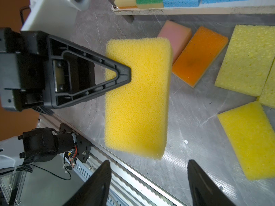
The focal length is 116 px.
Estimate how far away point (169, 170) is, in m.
0.280
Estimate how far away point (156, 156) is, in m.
0.121
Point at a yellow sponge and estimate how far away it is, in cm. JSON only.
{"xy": [137, 98], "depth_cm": 12.3}
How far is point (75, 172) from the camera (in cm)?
42.6
